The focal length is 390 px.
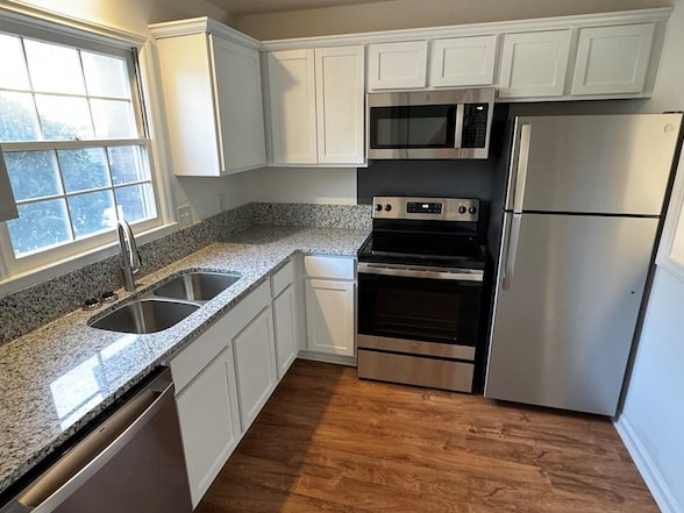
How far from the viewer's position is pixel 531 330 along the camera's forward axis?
2.21 meters

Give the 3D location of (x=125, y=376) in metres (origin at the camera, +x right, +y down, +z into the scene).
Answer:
(-0.68, 0.37, 1.20)

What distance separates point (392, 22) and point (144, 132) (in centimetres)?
172

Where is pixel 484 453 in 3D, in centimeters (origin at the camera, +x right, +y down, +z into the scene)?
(75, 104, 206)

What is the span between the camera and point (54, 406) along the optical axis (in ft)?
3.50

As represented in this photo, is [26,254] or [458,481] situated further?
[458,481]

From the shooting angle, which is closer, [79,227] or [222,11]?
[79,227]

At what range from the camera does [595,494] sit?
182 cm

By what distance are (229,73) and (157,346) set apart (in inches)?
62.8

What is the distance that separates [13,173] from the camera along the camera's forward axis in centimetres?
146

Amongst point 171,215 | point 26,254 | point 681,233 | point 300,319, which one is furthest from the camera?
point 300,319

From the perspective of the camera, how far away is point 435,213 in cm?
275

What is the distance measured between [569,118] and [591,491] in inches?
69.6

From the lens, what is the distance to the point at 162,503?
137 cm

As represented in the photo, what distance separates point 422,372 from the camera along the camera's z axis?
2.52 m

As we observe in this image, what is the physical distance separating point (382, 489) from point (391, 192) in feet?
6.18

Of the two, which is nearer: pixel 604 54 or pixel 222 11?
pixel 604 54

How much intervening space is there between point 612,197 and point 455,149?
83cm

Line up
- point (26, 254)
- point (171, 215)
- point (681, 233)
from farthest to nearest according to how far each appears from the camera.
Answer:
point (171, 215), point (681, 233), point (26, 254)

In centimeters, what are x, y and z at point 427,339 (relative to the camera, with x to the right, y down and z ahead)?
(54, 52, 246)

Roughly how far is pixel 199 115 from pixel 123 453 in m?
1.67

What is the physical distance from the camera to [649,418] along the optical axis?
6.36 ft

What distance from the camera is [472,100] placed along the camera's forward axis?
7.21ft
